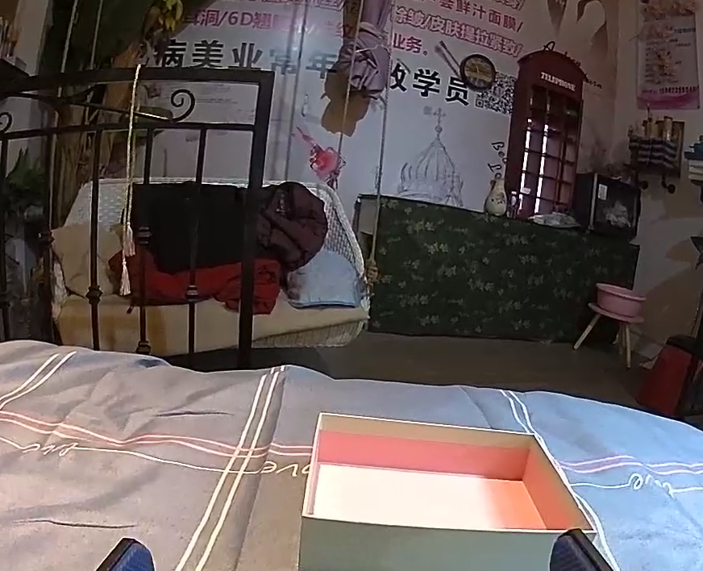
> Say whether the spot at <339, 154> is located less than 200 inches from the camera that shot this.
Yep
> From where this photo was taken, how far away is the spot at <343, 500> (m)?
0.367 meters
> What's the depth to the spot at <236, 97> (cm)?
264.5 centimeters
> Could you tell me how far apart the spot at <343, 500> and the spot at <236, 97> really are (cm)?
268.3 centimeters
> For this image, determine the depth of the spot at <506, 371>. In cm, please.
233.7 centimeters
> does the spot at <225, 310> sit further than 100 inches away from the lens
Nope
